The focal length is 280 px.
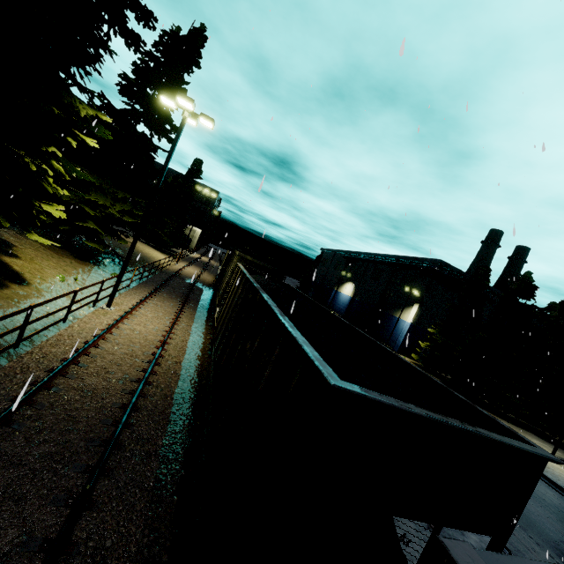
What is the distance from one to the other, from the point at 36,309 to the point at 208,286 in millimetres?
19877

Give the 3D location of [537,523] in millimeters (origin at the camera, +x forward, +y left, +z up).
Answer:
(11391, -10305, -9735)

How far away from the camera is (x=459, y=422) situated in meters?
2.88

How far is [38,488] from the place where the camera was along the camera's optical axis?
4.75 m

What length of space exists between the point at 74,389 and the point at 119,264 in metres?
14.8

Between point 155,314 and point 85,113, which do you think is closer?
point 85,113

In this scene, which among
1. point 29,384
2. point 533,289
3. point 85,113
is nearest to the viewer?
point 29,384

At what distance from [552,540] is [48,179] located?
2408cm

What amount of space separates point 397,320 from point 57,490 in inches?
1735

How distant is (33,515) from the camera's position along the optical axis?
14.3 ft

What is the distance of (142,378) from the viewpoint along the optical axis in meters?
8.90

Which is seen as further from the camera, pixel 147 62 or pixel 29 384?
pixel 147 62

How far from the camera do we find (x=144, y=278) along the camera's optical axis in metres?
21.6

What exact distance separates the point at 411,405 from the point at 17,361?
379 inches

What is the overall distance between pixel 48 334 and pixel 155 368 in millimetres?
3601

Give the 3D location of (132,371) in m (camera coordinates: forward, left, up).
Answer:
(9.14, 4.84, -2.90)

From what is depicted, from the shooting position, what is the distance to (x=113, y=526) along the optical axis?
15.4ft

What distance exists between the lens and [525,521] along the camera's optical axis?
1113cm

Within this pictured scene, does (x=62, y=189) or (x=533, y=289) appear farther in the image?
(x=533, y=289)

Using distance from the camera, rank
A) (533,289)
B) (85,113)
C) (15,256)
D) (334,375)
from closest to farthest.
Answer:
(334,375) < (85,113) < (15,256) < (533,289)

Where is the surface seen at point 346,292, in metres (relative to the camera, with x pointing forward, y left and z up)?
(67.50, -15.50, -2.43)

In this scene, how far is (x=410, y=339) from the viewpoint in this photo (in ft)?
148

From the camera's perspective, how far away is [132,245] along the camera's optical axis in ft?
43.0
